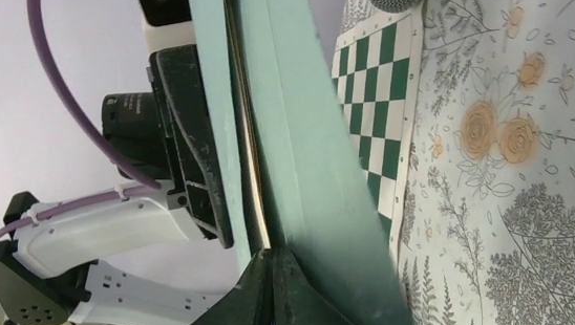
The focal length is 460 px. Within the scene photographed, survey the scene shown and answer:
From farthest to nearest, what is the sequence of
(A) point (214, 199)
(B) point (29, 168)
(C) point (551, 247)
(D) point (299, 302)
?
(B) point (29, 168), (C) point (551, 247), (A) point (214, 199), (D) point (299, 302)

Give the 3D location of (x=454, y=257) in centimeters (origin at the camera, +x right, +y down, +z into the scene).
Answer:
(11.8, 6.7, 31.9)

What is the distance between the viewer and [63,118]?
2.463ft

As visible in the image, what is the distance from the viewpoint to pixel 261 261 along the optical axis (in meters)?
0.123

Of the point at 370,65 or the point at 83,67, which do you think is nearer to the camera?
the point at 370,65

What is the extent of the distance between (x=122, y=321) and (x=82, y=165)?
373 mm

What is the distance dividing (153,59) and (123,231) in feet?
0.684

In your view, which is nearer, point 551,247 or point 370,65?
point 551,247

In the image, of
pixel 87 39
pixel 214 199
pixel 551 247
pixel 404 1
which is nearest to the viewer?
pixel 214 199

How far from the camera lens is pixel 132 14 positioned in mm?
685

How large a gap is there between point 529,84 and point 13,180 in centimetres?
82.7

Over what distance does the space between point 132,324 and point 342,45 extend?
1.456 ft

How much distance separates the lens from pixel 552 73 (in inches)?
9.65

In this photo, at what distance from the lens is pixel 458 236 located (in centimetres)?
31.9

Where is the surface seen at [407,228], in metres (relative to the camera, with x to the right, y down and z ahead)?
(0.105, 0.058, 0.396)

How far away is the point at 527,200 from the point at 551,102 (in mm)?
54

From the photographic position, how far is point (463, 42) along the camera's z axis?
333 millimetres

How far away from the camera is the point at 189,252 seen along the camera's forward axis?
0.928m

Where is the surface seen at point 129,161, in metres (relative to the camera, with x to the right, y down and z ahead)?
(-0.119, 0.000, 0.340)

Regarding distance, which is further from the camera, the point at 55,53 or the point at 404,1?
the point at 55,53

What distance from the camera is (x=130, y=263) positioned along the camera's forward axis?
918mm

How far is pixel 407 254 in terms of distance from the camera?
1.287ft

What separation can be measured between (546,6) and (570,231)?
122 mm
